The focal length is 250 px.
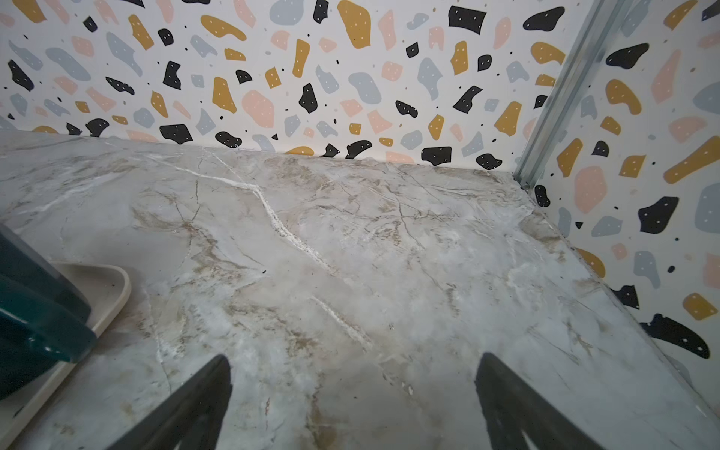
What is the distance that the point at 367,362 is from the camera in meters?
0.19

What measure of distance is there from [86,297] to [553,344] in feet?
1.31

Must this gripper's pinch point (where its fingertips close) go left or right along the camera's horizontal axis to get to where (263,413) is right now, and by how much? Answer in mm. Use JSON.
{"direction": "left", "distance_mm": 58}

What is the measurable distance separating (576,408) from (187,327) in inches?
11.71

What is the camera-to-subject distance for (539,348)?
0.690ft

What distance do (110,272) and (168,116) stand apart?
0.35m

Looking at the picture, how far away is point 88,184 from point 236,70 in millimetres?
263

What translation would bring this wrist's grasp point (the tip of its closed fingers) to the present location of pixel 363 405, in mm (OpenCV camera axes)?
(7, 66, 78)

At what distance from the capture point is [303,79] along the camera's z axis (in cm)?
42.2

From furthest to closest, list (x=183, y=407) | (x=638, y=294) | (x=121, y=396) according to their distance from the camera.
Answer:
(x=638, y=294) > (x=121, y=396) > (x=183, y=407)

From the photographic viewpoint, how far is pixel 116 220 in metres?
0.29

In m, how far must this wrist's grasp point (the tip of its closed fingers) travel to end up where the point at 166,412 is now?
0.06

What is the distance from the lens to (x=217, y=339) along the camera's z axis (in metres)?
0.20

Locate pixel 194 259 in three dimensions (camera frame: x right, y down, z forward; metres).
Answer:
(-0.163, 0.035, 0.258)

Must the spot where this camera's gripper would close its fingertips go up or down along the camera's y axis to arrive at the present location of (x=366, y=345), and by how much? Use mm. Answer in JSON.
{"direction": "down", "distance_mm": 42}

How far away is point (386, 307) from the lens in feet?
0.75

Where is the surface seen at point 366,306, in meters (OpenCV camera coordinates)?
(0.011, 0.071, 0.230)

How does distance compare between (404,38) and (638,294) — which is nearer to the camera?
(638,294)

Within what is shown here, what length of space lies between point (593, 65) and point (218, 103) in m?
0.60

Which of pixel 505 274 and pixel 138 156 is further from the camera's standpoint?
pixel 138 156

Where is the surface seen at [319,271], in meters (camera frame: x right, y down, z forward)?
(-0.035, 0.046, 0.257)

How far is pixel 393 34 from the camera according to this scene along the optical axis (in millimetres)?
381

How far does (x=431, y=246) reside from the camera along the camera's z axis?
11.55 inches

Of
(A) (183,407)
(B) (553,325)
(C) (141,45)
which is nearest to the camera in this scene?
(A) (183,407)

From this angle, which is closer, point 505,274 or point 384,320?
point 384,320

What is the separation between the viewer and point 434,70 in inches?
15.90

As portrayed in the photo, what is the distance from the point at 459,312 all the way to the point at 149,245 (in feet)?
1.05
